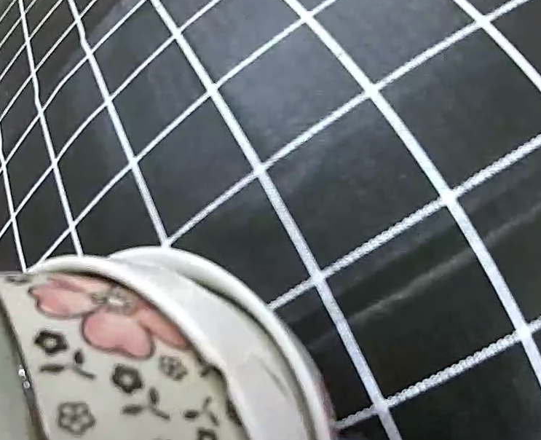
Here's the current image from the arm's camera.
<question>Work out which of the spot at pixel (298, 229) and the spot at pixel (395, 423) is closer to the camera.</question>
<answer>The spot at pixel (395, 423)</answer>
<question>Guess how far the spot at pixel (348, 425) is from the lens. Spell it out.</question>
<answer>Thirteen centimetres</answer>
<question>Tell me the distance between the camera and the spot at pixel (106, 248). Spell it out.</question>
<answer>Twenty centimetres</answer>
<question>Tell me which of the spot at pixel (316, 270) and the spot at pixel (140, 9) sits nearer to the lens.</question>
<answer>The spot at pixel (316, 270)</answer>
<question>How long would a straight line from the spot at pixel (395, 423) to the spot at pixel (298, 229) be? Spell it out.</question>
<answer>Seven centimetres</answer>
